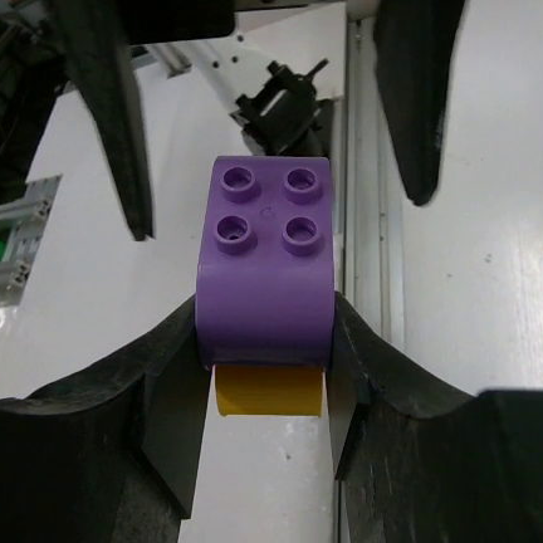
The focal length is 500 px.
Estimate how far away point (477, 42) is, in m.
0.609
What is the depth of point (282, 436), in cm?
47.9
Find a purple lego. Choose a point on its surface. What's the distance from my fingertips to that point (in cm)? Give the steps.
Where the fingertips would meet: at (269, 301), depth ~ 14.9 cm
Purple lego: at (265, 273), depth ~ 11.2 cm
Ahead = object depth - fingertip depth = 11.2 - 14.9 = -3.7 cm
Right of the fingertips ~ 0.1 cm
Down from the fingertips ~ -1.1 cm
Straight-line distance = sqrt(ahead**2 + right**2 + down**2) = sqrt((-3.7)**2 + 0.1**2 + (-1.1)**2) = 3.9 cm
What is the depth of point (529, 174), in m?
0.500
